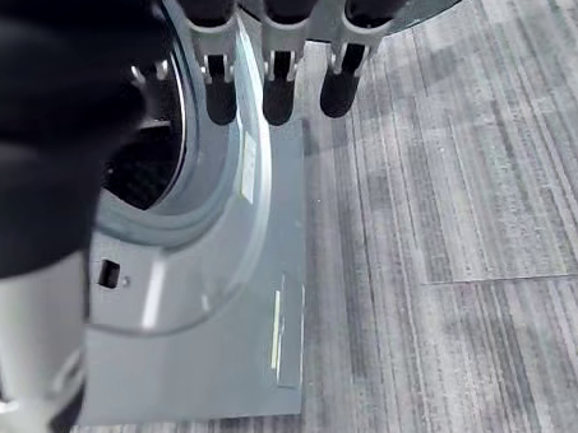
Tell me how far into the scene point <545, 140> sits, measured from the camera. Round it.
I'd say 61 centimetres.
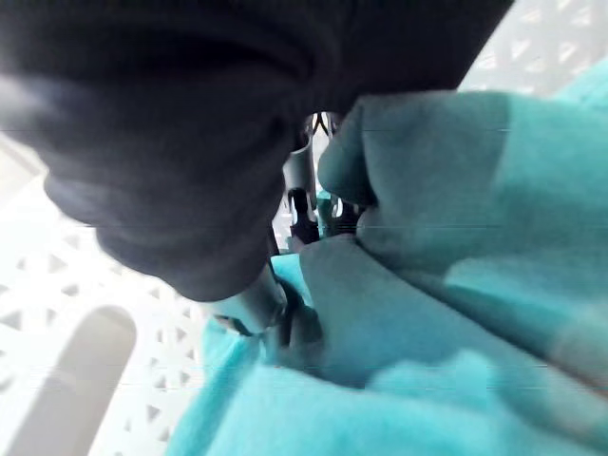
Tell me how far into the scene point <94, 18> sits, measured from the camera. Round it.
I'd say 4 centimetres.
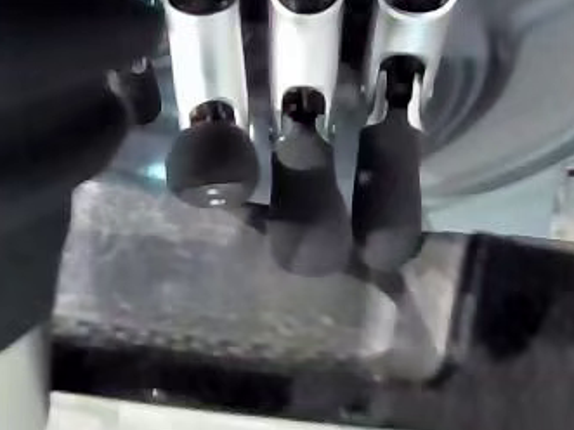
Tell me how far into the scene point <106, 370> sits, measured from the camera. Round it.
I'd say 12 centimetres.
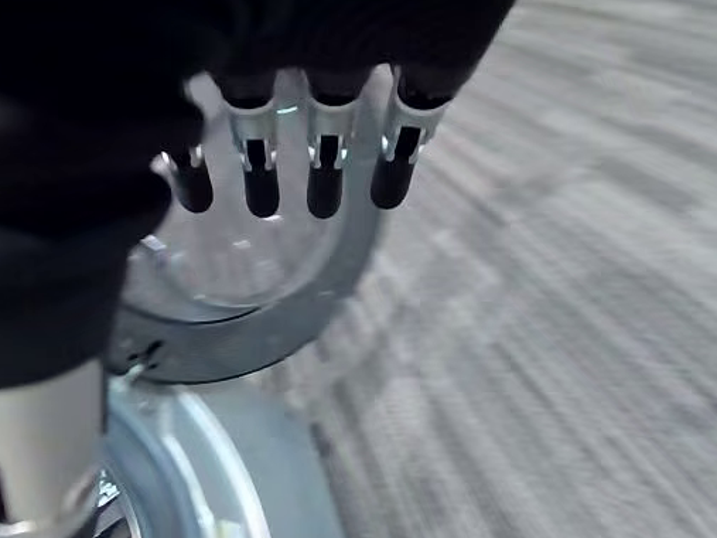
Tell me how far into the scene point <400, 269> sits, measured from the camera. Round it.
I'd say 86 centimetres.
